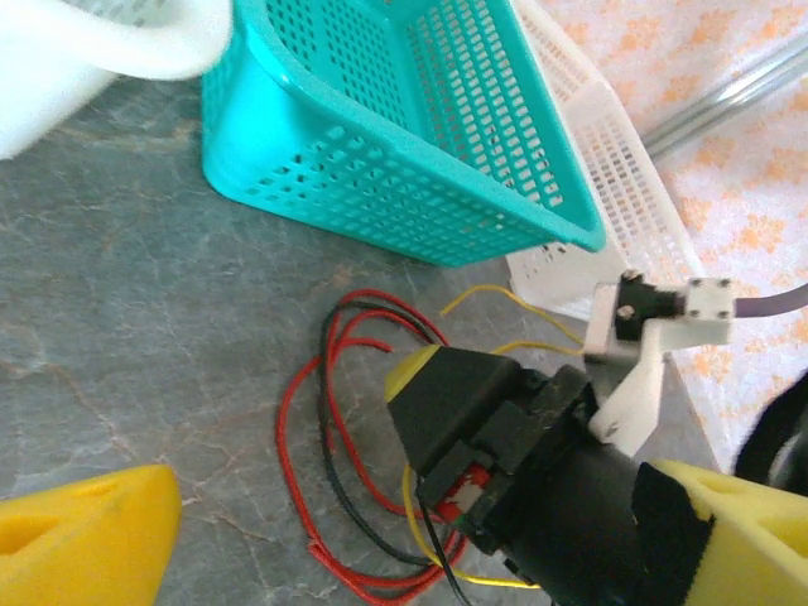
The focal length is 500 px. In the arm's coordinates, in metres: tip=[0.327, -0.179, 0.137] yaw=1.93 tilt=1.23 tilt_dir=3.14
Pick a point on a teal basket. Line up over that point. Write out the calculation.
Teal basket: at (417, 81)
Where the gripper would land: (148, 564)
Gap right in the image ≈ 0.113 m
Gap up in the image ≈ 0.400 m
Image right, in the arm's axes = (cos(yaw), sin(yaw)) = (cos(1.93), sin(1.93)) = (-0.352, 0.936)
Image up, in the arm's axes = (-sin(yaw), cos(yaw)) = (-0.936, -0.352)
Move = gap right * image right + gap up * image up = 0.113 * (-0.352, 0.936) + 0.400 * (-0.936, -0.352) = (-0.414, -0.035) m
Goal = tip + move = (0.327, -0.179) + (-0.414, -0.035) = (-0.087, -0.214) m
Distance to move = sqrt((-0.414)^2 + (-0.035)^2) = 0.415 m
Lined up already (within 0.02 m)? 0.415 >= 0.02, so no
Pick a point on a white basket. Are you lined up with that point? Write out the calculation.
White basket: at (63, 47)
Where the gripper would land: (148, 564)
Gap right in the image ≈ -0.083 m
Gap up in the image ≈ 0.083 m
Image right, in the arm's axes = (cos(yaw), sin(yaw)) = (cos(1.93), sin(1.93)) = (-0.352, 0.936)
Image up, in the arm's axes = (-sin(yaw), cos(yaw)) = (-0.936, -0.352)
Move = gap right * image right + gap up * image up = -0.083 * (-0.352, 0.936) + 0.083 * (-0.936, -0.352) = (-0.048, -0.107) m
Goal = tip + move = (0.327, -0.179) + (-0.048, -0.107) = (0.279, -0.286) m
Distance to move = sqrt((-0.048)^2 + (-0.107)^2) = 0.117 m
Lined up (within 0.02 m)? 0.117 >= 0.02, so no
